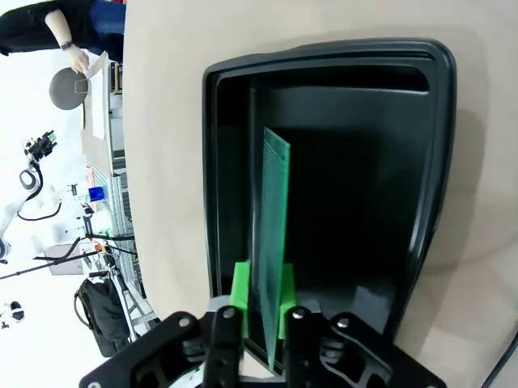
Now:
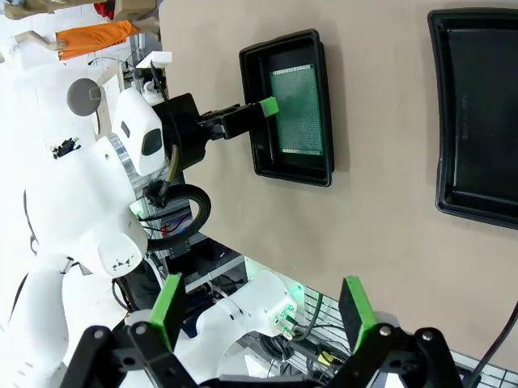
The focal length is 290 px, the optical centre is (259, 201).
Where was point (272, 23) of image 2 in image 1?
[292, 9]
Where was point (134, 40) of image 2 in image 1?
hidden
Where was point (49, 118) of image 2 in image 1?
[39, 103]
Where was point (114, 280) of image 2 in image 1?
[77, 295]
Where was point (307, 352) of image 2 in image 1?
out of view
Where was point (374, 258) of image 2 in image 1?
out of view
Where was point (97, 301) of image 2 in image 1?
[63, 304]
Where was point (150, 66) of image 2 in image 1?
out of view
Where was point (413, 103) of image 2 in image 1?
out of view
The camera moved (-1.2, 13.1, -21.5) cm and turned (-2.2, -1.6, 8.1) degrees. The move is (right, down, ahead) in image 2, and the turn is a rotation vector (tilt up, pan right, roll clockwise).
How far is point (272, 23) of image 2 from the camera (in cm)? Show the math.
In image 1: (292, 9)
Lens distortion: too large to triangulate
Estimated depth ≈ 35.0 cm
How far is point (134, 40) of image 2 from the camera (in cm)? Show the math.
In image 1: hidden, so can't triangulate
Estimated depth ≈ 262.8 cm
